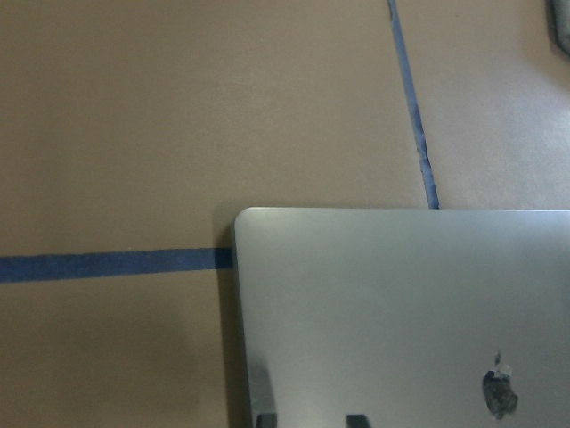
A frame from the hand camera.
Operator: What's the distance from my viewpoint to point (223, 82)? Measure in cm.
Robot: 21.7 centimeters
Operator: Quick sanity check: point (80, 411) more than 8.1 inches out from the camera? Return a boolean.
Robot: false
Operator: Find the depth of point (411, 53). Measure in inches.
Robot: 11.7 inches
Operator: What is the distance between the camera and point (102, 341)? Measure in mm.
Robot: 164 millimeters
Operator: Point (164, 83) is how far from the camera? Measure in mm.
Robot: 201 millimeters
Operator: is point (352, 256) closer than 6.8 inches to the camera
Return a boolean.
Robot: false
